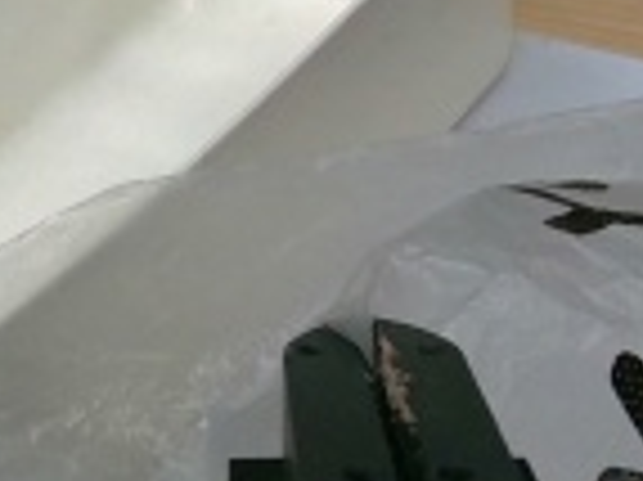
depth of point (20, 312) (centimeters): 22.7
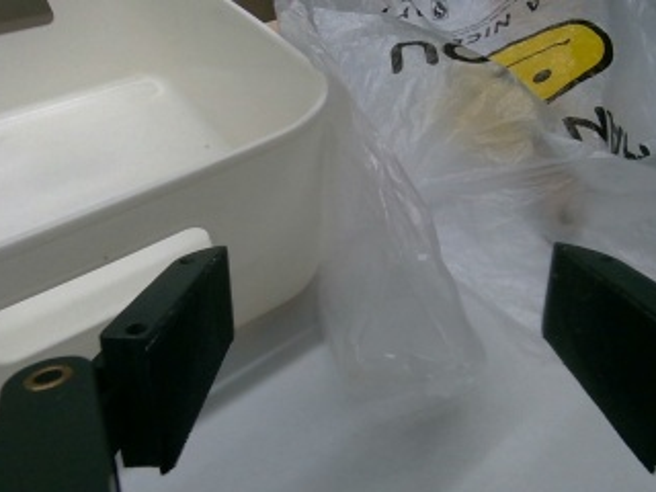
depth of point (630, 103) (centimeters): 30.7
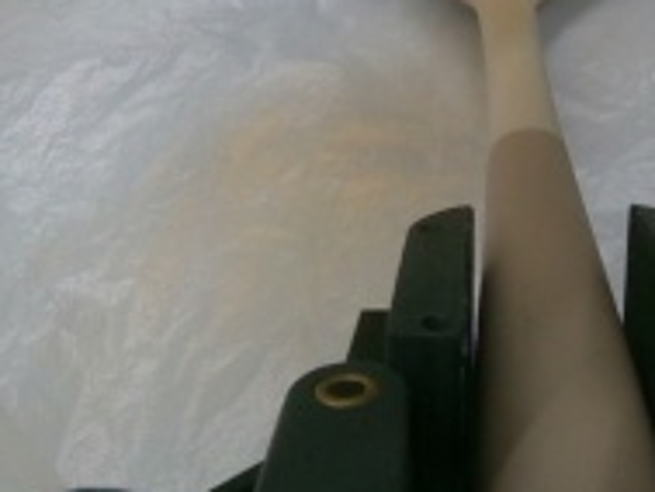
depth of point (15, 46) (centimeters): 27.9
